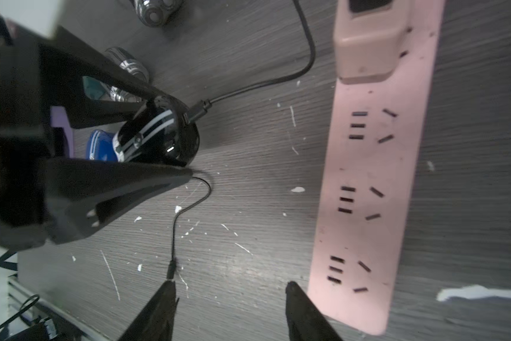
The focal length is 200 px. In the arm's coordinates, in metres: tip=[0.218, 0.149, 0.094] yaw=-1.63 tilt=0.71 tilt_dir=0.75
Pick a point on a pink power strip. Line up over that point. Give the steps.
Pink power strip: at (379, 112)
Spot straight below the gripper: (290, 242)
Error right in the picture ≈ 0.060 m
Error up in the picture ≈ 0.088 m
Picture right, in the arm's axes = (cos(yaw), sin(yaw)) = (cos(-1.63), sin(-1.63)) = (-0.059, -0.998)
Picture up, in the arm's axes = (-sin(yaw), cos(yaw)) = (0.998, -0.059)
Move = error right × picture right + error up × picture up = 0.060 × (-0.059, -0.998) + 0.088 × (0.998, -0.059) = (0.084, -0.065) m
Goal = tip + move = (0.218, 0.149) + (0.084, -0.065) = (0.302, 0.084) m
Distance to move = √(0.084² + (-0.065)²) = 0.106 m
Lined up before moving (within 0.02 m)? 0.106 ≥ 0.02, so no
